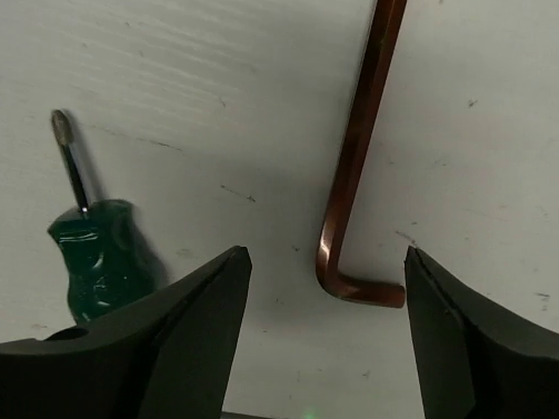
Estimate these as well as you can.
Rotate this picture by 180°. Which side is the brown hex key @ (368, 106) on relative to the green-handled screwdriver @ (96, 237), left or right? Answer: left
If the robot's rightward approach in the camera view was meant to end in line with the green-handled screwdriver @ (96, 237), which error did it make, overshot or stopped short? Answer: overshot
Ranking the objects by how close they appear to the image's bottom edge, closest first, does the green-handled screwdriver @ (96, 237) rank above the brown hex key @ (368, 106)? Answer: yes
Which half, top or bottom, does the brown hex key @ (368, 106) occupy after the frame is given a three-quarter turn anticlockwise? Answer: bottom
